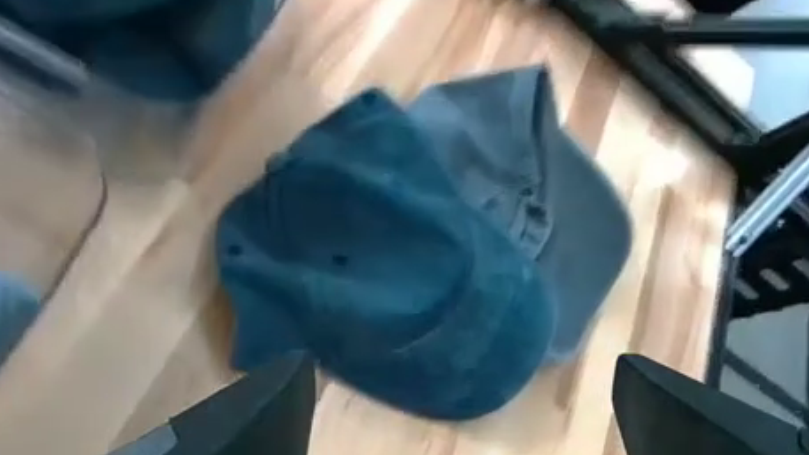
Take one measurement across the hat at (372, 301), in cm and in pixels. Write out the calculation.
Actual span ~ 20.4 cm
Opposite edges: (266, 176), (469, 416)
Apparent span = sqrt((469 - 266)**2 + (416 - 176)**2) = 314 px
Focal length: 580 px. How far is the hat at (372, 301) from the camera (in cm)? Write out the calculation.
Distance = focal length * actual span / apparent span = 580 * 20.4 / 314 = 37.7 cm
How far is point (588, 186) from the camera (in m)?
0.474
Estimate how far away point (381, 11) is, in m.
0.476
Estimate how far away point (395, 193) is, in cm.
34.9
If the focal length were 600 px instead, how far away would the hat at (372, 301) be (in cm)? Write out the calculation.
Distance = focal length * actual span / apparent span = 600 * 20.4 / 314 = 39.0 cm
